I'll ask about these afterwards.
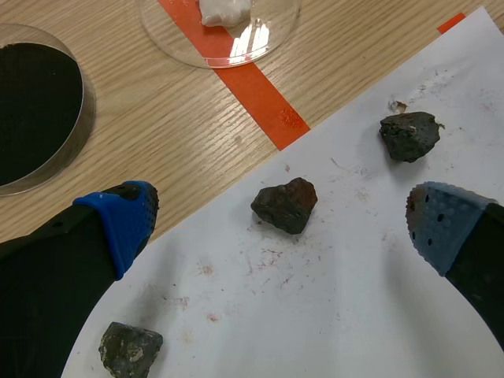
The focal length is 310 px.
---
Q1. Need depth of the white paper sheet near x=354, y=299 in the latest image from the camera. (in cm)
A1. 13.9

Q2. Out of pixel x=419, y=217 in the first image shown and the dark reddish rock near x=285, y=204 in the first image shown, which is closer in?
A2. pixel x=419, y=217 in the first image shown

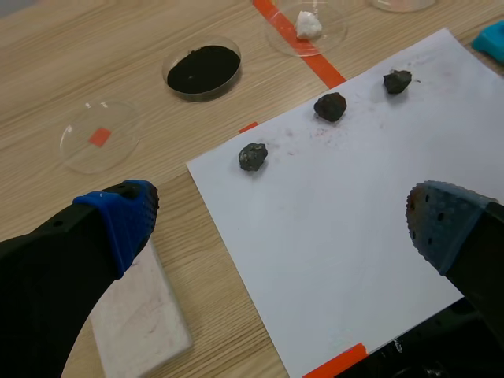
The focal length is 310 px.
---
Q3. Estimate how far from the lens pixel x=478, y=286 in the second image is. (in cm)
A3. 8.0

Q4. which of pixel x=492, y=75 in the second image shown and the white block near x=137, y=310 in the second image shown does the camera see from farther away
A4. pixel x=492, y=75 in the second image shown

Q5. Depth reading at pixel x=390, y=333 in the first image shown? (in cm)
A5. 13.5

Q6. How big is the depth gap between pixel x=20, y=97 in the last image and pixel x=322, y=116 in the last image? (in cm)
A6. 7.5

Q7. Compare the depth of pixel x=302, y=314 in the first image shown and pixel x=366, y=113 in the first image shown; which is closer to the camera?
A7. pixel x=302, y=314 in the first image shown

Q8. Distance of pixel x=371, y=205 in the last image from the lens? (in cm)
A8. 25.2

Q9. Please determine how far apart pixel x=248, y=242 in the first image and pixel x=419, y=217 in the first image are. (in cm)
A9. 7.4

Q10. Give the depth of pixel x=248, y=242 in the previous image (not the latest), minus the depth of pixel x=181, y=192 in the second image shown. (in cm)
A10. -13.7

